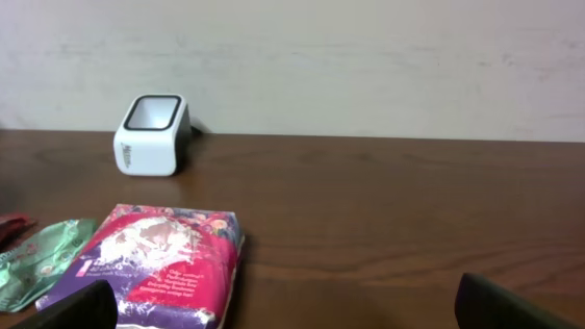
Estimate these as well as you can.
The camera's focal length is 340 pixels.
In this image, is the mint-green packet less than 190 millimetres from the tips of the fingers?
A) Yes B) No
=> B) No
